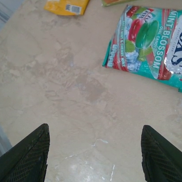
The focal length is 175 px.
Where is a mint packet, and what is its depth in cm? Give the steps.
Pixel: (155, 45)
Endpoints: (144, 75), (165, 9)
Apparent size = sqrt((165 - 144)^2 + (75 - 9)^2) = 69 px
Real size: about 11.5 cm
Distance = focal length * real size / apparent size = 175 * 11.5 / 69 = 29.2 cm
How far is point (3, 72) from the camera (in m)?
0.468
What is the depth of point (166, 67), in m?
0.261
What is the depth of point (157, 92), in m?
0.276
